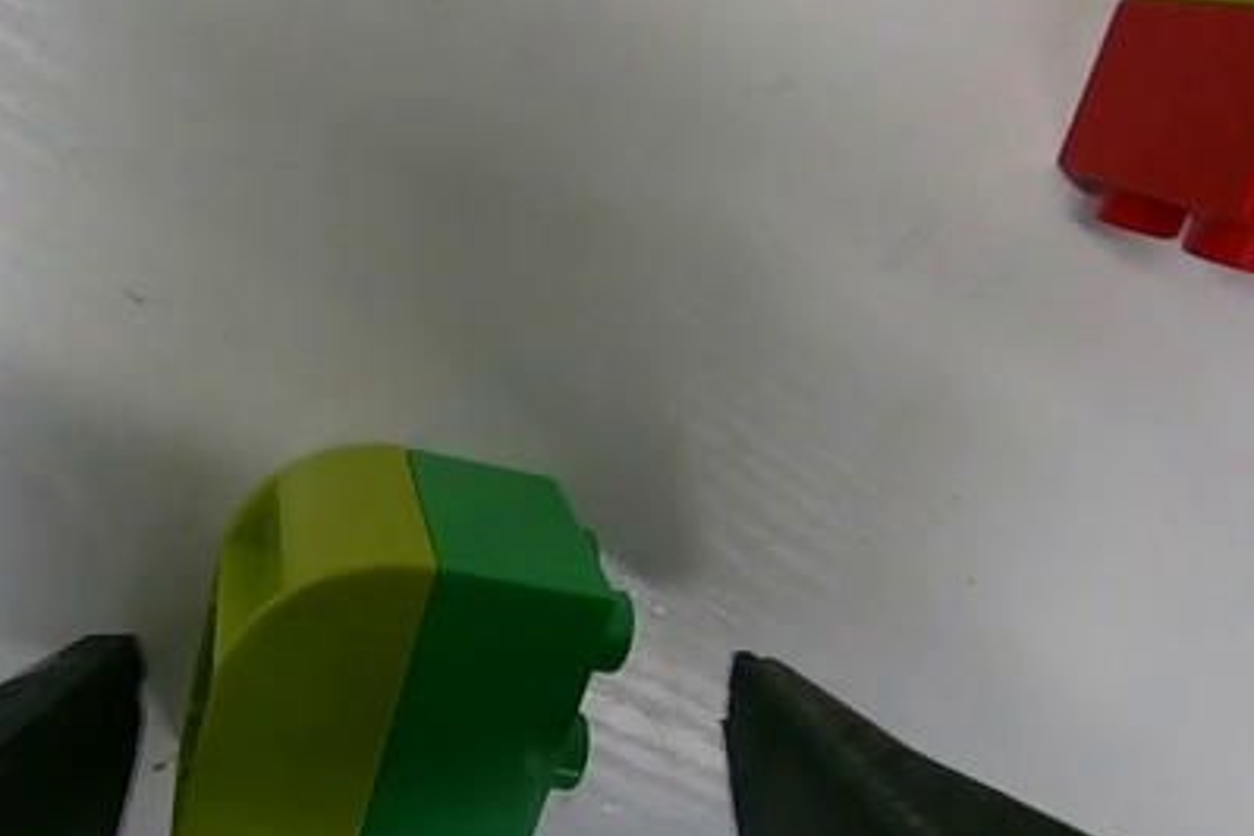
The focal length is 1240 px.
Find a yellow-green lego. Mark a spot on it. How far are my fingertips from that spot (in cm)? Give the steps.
Where the fingertips would meet: at (424, 674), depth ~ 14.9 cm
Yellow-green lego: at (325, 573), depth ~ 11.4 cm
Ahead = object depth - fingertip depth = 11.4 - 14.9 = -3.5 cm
Right of the fingertips ~ -0.8 cm
Down from the fingertips ~ -1.3 cm
Straight-line distance = sqrt(ahead**2 + right**2 + down**2) = sqrt((-3.5)**2 + (-0.8)**2 + (-1.3)**2) = 3.8 cm
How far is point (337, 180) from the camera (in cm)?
13.3
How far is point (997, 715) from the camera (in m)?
0.18
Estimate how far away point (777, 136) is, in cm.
13.8
